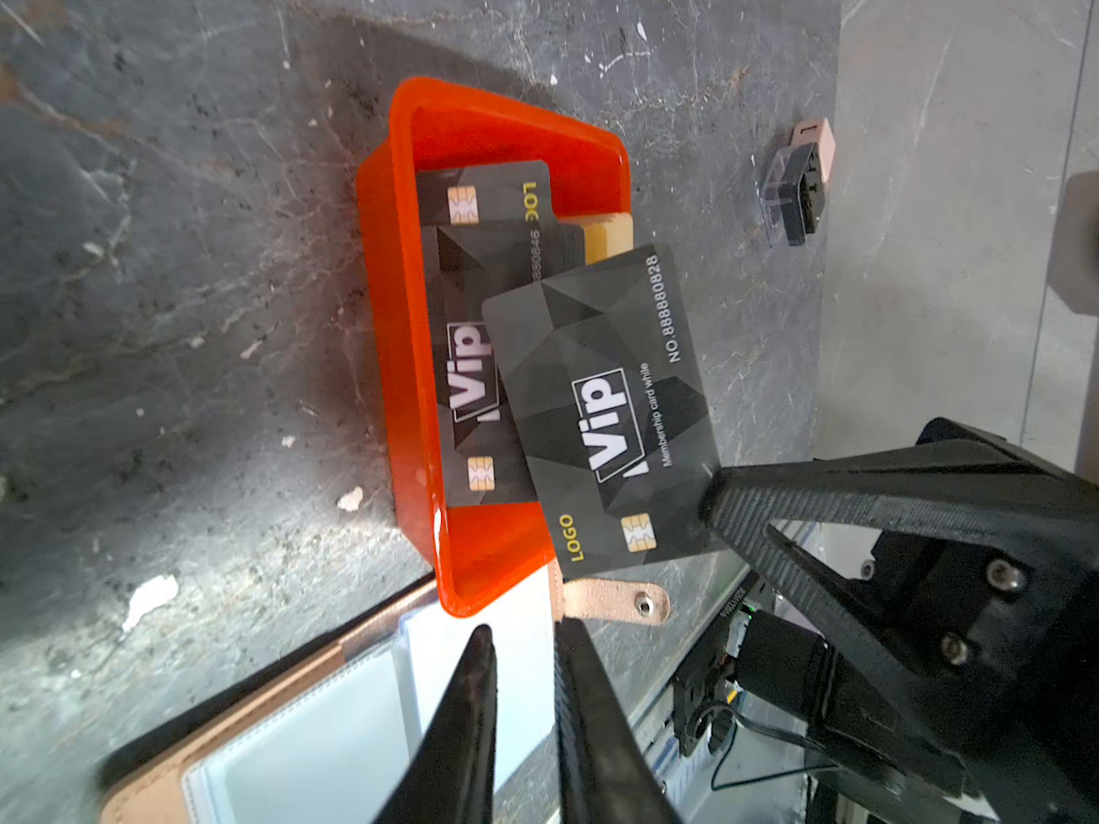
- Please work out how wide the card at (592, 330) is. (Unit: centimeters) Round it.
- 5 cm
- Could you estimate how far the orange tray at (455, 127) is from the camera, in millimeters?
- 124 mm
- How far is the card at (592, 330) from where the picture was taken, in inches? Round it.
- 5 in
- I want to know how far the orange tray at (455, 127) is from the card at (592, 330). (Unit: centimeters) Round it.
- 6 cm
